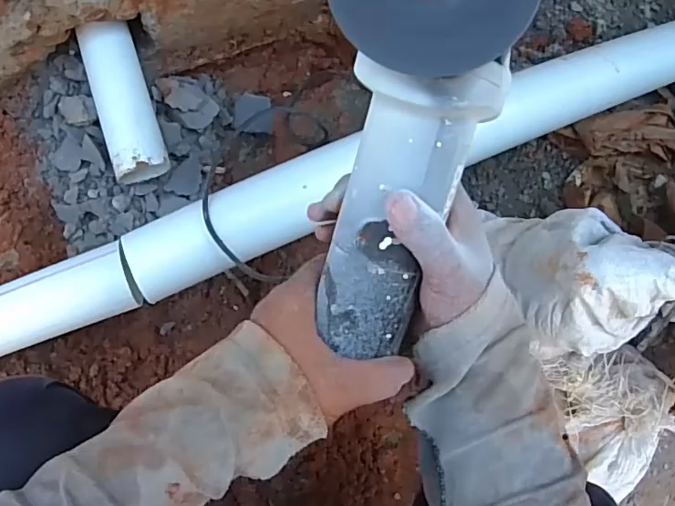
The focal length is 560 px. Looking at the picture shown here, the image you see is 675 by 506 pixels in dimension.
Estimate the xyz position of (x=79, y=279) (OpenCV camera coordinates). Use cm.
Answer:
(-31.4, 2.9, 63.4)

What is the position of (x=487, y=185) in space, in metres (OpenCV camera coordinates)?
(0.206, -0.093, 0.747)

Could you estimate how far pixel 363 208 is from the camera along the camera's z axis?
28.4cm

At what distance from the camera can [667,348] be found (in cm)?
75.7

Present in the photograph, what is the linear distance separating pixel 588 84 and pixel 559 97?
0.166 feet

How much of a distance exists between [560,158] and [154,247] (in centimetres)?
56.3

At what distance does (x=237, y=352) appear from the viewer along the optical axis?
0.964ft

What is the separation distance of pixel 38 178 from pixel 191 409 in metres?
0.757

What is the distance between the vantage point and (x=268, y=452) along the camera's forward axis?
0.275m

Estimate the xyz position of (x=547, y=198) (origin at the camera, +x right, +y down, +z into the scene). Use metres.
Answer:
(0.298, -0.080, 0.754)

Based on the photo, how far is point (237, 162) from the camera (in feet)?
3.156

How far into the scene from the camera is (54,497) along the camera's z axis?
0.779 feet

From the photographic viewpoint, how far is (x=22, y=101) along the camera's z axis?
84.0cm

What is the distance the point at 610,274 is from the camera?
46.0 centimetres

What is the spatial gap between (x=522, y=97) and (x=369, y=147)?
49.4cm

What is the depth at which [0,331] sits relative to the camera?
1.994 ft

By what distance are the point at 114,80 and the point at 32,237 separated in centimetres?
28.2
